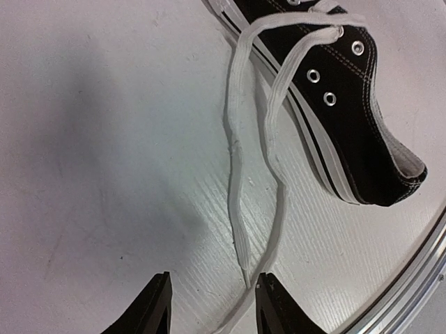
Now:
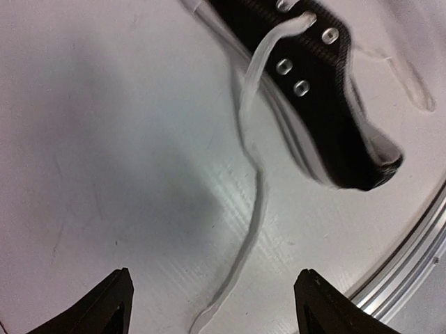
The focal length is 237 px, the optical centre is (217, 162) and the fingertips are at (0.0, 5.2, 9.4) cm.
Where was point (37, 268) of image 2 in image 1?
[28, 281]
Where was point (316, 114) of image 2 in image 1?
[342, 127]
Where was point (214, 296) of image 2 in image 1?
[226, 318]
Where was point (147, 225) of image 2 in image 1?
[157, 239]
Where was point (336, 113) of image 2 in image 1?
[360, 126]
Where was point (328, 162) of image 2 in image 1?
[351, 176]
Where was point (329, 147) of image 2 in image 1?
[353, 161]
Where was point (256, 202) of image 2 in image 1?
[276, 217]
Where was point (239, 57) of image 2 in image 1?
[263, 64]
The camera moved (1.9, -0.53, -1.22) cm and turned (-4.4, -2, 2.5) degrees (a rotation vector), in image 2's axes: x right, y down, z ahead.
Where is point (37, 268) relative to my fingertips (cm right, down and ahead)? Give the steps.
Match in image 1: (28, 281)
Lens distortion: too large to triangulate
Depth by eye ≈ 14.3 cm
Right of the camera ≈ -14.8 cm
Down from the camera ≈ 8.7 cm
Offset = (right, down, depth) − fingertips = (-14.8, 8.7, 14.3) − (0.0, 5.2, 9.4) = (-14.8, 3.5, 4.9) cm
Would the fingertips close on that exact spot? no
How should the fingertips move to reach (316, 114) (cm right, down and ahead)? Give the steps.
Match in image 1: (342, 127)
Lens distortion: too large to triangulate
Depth by eye ≈ 14.2 cm
Right of the camera ≈ 6.4 cm
Down from the camera ≈ -3.1 cm
Offset = (right, down, depth) − fingertips = (6.4, -3.1, 14.2) − (0.0, 5.2, 9.4) = (6.4, -8.3, 4.8) cm
Would the fingertips close on that exact spot? no
